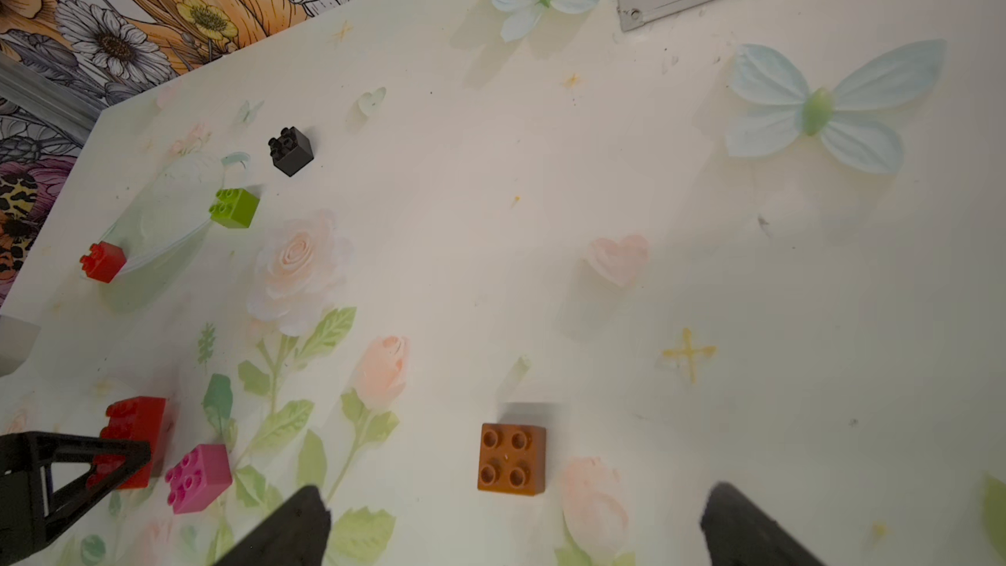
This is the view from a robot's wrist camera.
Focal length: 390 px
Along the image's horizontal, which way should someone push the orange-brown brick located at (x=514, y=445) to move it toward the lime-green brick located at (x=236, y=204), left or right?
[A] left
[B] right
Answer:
A
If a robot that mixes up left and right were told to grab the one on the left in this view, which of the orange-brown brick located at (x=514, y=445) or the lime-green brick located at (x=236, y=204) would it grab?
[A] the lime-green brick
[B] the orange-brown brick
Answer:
B
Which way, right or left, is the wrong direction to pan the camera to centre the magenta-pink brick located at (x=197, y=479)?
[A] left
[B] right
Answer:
B
